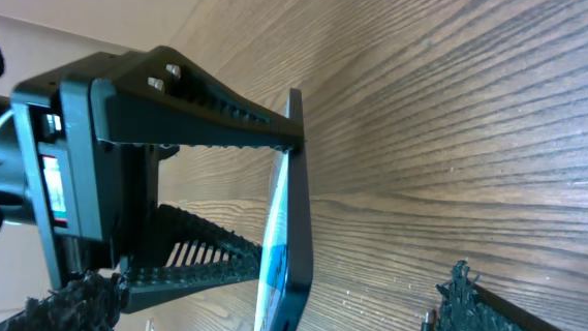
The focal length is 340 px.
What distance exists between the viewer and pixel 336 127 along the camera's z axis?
0.309 m

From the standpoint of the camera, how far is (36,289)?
0.720 metres

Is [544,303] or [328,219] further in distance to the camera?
[328,219]

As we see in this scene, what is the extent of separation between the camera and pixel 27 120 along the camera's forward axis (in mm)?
108

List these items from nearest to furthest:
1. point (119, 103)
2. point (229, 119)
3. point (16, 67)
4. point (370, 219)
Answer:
point (119, 103)
point (229, 119)
point (370, 219)
point (16, 67)

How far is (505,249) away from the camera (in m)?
0.192

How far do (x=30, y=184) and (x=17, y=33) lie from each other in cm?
84.4

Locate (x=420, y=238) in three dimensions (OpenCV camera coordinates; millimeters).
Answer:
(88, 51, 236)

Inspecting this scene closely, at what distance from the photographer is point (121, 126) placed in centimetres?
11.1

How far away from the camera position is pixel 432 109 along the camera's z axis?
23.3cm

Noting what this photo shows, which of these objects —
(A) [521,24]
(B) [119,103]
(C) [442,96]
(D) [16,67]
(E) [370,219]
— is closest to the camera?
(B) [119,103]

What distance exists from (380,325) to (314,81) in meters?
0.227

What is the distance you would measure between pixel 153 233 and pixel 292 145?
0.103 meters

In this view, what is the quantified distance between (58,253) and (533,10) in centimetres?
26.5

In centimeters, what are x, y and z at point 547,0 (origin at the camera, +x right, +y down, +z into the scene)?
(13.5, -8.8, 18.2)

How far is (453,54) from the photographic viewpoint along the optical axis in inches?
8.78

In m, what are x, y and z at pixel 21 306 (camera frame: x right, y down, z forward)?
(-0.600, 0.311, 0.707)

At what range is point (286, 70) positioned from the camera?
0.380 m

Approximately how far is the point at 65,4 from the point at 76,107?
717mm

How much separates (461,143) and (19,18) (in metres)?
0.886

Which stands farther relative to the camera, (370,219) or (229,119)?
(370,219)

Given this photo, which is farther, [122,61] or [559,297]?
[559,297]

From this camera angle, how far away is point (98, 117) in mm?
108
